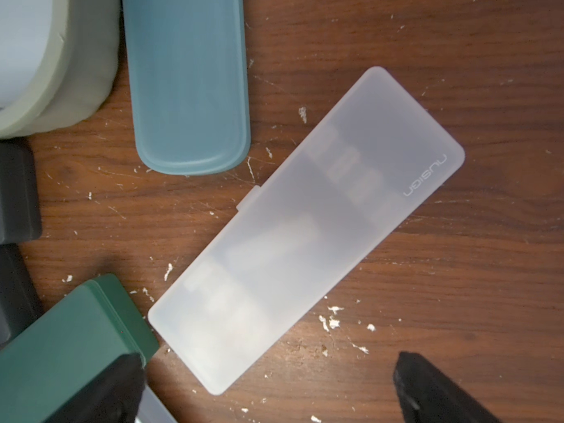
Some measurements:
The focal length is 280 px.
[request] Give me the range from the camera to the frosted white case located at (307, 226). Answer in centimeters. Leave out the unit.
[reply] 16.4
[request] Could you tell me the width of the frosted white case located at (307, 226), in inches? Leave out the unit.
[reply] 2.8
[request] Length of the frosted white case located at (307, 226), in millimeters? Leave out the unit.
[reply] 197
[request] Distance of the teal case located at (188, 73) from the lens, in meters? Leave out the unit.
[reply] 0.173
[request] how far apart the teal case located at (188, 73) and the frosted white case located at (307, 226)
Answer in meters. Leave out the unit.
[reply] 0.116
